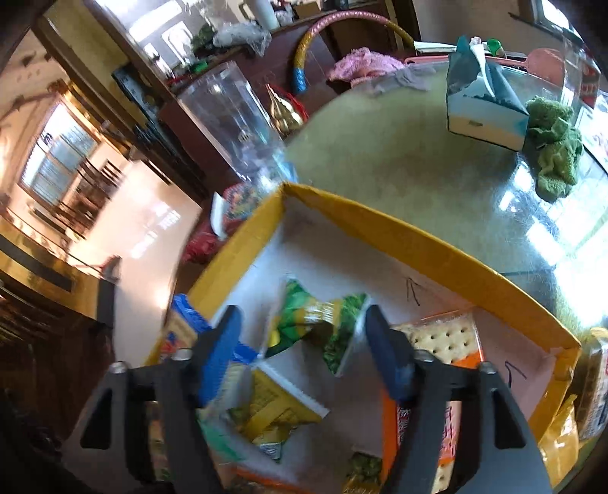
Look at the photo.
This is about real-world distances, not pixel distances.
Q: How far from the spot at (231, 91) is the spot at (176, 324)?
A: 23.0 centimetres
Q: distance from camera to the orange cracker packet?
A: 9.3 centimetres
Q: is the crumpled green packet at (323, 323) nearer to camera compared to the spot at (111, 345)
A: Yes
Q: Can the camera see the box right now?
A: Yes
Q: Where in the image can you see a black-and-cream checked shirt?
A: Not in frame
